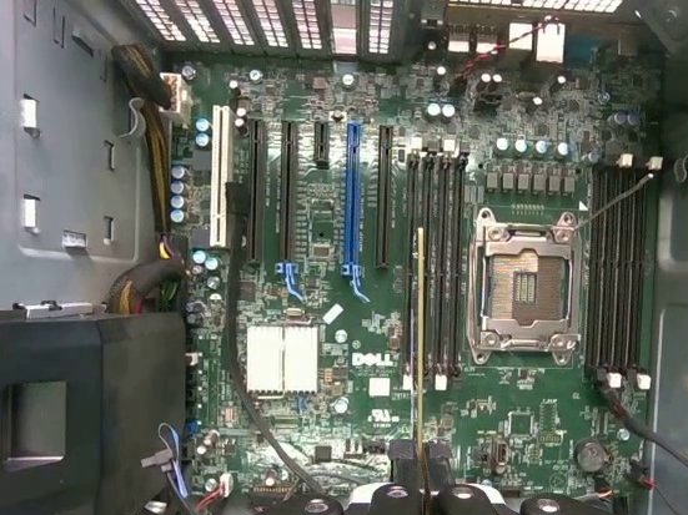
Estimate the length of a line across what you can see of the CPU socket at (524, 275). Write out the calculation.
Real size ≈ 8.4 cm
Opposite edges: (523, 350), (525, 223)
Apparent size = √((525 − 523)² + (350 − 223)²) = 127 px
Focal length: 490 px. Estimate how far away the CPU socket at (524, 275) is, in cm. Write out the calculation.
Distance = focal length × real size ÷ apparent size = 490 × 8.4 ÷ 127 = 32.4 cm
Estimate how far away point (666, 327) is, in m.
0.326
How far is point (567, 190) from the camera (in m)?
0.325
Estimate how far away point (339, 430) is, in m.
0.325
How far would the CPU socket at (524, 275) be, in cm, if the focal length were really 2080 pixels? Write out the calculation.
Distance = focal length × real size ÷ apparent size = 2080 × 8.4 ÷ 127 = 137.6 cm
